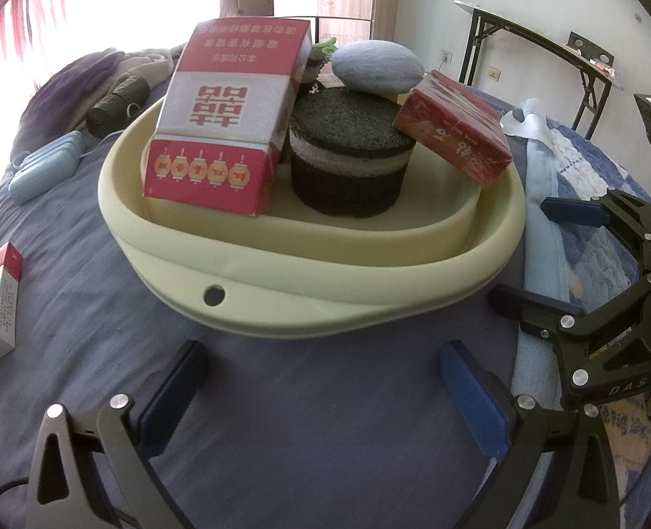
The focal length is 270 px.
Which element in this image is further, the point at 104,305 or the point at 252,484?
the point at 104,305

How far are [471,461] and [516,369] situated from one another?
0.05 meters

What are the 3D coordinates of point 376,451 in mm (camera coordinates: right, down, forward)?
(20, 75, 90)

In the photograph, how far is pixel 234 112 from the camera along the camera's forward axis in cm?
8.9

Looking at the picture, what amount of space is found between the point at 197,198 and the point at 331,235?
0.177ft

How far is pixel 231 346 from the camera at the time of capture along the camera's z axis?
11.1 cm

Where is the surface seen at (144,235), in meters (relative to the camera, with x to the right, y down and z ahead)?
(-0.061, -0.010, 0.077)

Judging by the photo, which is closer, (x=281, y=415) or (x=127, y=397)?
(x=127, y=397)

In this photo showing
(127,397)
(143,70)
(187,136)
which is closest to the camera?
(127,397)

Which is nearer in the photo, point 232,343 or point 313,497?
point 313,497

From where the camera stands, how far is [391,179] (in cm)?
11.6

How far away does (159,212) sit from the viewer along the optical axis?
0.10 metres

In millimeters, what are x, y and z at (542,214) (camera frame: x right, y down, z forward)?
(163, -38, 154)

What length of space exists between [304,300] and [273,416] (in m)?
0.06

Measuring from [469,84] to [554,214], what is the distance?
2.03 m

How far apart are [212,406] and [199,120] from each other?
0.12 metres

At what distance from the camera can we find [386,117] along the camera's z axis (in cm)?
11.0

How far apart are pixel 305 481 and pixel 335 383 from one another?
0.146ft

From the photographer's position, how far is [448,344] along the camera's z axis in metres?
0.10

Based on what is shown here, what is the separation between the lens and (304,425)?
3.75 inches

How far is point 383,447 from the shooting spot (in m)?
0.09

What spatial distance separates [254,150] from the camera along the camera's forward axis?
3.61 inches

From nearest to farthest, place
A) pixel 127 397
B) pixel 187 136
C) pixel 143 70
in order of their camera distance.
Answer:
pixel 127 397
pixel 187 136
pixel 143 70
